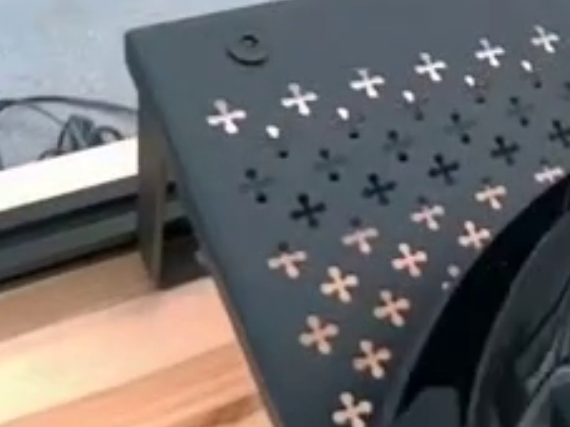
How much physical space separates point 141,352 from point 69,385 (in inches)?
0.98

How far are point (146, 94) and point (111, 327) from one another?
0.132 meters

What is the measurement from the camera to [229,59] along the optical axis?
6.93 inches

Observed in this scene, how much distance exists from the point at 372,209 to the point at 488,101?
0.040 m

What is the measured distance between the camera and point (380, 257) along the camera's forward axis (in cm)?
16.4

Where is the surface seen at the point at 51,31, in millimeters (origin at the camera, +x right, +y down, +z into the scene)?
(-323, -256, 1266)

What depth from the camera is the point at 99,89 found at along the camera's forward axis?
124.3 cm

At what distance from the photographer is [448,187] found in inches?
6.78

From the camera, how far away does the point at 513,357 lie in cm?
11.7

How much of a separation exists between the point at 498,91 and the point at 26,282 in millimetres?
176

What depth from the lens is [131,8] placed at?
1302mm

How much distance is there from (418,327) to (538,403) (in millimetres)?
49

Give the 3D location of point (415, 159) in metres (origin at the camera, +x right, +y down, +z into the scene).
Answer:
(0.028, -0.011, 0.174)

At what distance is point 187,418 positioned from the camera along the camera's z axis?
0.278 metres

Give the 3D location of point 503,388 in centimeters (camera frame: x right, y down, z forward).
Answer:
(3.2, 2.5, 11.4)

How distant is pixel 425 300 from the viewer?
162 mm

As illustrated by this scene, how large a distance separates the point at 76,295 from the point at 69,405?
0.123ft

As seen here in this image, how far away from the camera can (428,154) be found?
175 mm
